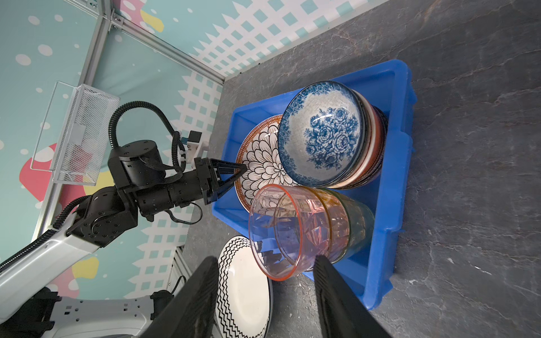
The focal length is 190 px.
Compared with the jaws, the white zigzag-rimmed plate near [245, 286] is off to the left.
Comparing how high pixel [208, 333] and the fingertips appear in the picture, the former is lower.
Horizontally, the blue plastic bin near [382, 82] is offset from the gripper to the right.
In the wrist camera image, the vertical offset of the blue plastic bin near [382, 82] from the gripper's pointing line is 65 mm up.
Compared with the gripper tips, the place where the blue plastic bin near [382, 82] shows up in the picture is higher.
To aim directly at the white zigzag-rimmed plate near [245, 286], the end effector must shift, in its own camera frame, down.
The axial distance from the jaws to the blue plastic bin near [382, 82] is 173 mm.
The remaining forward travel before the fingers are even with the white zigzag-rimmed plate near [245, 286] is 203 mm.
